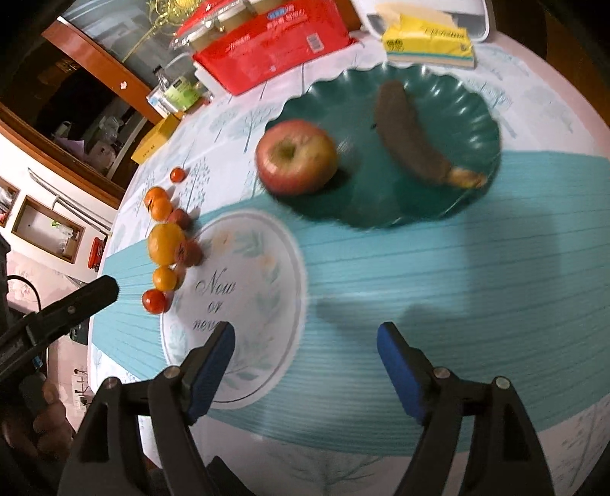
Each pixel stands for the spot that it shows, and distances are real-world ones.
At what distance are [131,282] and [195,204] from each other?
18.9 cm

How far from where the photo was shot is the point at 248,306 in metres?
0.195

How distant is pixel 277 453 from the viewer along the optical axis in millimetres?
137

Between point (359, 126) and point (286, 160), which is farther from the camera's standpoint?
point (359, 126)

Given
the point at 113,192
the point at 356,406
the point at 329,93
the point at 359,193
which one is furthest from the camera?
the point at 113,192

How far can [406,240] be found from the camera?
0.155 meters

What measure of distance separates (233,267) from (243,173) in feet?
0.415

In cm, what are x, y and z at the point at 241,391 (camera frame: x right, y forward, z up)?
(-5.4, 16.9, -10.8)

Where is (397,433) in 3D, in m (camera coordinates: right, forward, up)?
(0.059, 0.112, -0.110)

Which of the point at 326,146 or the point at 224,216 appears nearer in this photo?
the point at 326,146

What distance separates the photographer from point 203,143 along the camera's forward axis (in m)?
0.368

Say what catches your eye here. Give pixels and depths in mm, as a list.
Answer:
- brown banana (413, 137): 142 mm
- dark green scalloped plate (473, 114): 140 mm
- red apple (296, 156): 153 mm
- big yellow-orange fruit (165, 244): 229 mm

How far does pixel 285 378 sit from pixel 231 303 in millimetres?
85

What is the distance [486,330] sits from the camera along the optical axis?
4.35 inches

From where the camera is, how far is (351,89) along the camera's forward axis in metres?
0.225

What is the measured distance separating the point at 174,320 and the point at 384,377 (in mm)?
228

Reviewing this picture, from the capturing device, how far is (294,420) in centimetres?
14.3

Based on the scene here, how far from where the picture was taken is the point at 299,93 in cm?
29.4
